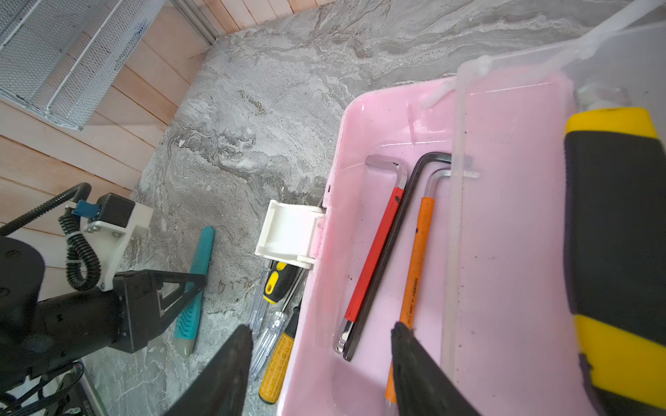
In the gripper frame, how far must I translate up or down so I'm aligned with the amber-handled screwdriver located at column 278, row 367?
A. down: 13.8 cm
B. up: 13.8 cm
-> A.
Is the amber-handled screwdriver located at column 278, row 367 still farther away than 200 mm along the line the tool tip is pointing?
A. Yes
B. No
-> B.
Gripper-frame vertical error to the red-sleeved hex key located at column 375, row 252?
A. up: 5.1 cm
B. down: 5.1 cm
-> B.
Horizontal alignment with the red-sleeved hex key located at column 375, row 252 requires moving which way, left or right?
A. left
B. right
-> B.
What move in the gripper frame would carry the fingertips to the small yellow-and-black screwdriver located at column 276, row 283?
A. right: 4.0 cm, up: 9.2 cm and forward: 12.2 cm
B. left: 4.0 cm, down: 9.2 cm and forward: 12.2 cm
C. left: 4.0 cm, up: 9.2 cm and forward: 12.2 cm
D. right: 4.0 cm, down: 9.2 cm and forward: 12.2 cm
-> B.
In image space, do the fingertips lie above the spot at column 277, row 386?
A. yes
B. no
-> A.
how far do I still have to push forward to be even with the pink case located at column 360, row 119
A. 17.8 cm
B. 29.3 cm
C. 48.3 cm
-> A.
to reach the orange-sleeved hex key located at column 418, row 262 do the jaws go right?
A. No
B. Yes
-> B.
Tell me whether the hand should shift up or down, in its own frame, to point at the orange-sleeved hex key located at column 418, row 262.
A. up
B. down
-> B.
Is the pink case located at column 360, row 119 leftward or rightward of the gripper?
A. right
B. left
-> A.
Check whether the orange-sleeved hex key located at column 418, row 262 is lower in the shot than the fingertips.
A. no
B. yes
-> A.
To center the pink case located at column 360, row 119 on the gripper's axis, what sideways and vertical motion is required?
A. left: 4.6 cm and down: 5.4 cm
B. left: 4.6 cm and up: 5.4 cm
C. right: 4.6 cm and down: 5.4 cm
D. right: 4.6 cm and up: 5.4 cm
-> D.
